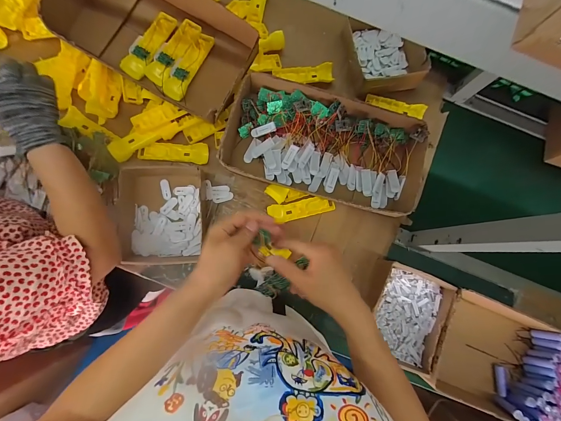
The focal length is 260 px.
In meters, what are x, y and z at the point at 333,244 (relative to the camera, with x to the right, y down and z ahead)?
(0.130, 0.084, 0.645)

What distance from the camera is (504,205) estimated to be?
0.721 m

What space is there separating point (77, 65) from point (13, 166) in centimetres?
27.0

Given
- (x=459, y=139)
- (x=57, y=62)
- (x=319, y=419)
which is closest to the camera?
(x=319, y=419)

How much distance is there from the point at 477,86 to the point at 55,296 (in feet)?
3.193

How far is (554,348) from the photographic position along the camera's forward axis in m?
0.564

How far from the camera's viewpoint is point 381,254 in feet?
2.104

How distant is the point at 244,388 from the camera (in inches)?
8.18

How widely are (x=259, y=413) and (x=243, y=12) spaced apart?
822mm

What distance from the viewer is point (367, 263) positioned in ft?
2.110

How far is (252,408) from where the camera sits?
0.651 ft

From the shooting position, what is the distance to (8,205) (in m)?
0.529

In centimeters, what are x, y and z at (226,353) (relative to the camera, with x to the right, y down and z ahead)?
(-4.8, 12.9, 23.4)

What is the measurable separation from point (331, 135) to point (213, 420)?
1.819ft

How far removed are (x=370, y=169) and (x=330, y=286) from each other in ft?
1.197

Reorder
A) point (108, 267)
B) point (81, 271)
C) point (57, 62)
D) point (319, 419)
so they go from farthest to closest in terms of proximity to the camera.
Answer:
point (57, 62), point (108, 267), point (81, 271), point (319, 419)

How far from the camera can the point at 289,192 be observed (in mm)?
637

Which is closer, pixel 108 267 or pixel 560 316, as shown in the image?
pixel 108 267

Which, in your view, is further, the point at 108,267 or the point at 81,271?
the point at 108,267

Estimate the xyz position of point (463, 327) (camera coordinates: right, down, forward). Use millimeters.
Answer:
(469, 299, 671)

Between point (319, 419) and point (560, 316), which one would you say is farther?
point (560, 316)

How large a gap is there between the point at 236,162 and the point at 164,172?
17.5 centimetres

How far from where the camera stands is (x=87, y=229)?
0.440m
